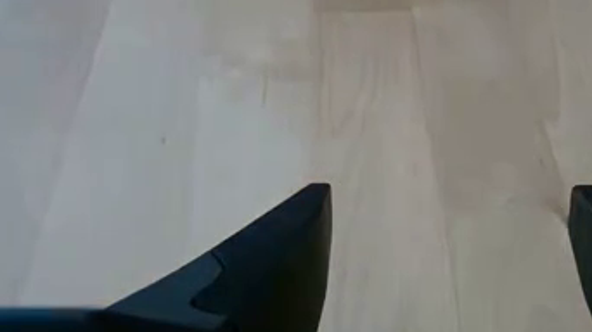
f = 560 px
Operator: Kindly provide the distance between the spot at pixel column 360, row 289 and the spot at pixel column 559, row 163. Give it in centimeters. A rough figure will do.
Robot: 9
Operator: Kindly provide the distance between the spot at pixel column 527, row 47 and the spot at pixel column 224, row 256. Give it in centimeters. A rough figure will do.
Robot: 20
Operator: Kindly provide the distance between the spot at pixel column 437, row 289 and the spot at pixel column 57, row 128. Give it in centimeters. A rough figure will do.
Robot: 15
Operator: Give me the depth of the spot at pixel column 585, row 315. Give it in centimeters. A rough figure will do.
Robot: 17
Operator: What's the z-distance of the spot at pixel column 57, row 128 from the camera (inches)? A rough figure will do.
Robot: 9
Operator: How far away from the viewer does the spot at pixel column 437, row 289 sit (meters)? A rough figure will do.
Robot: 0.18
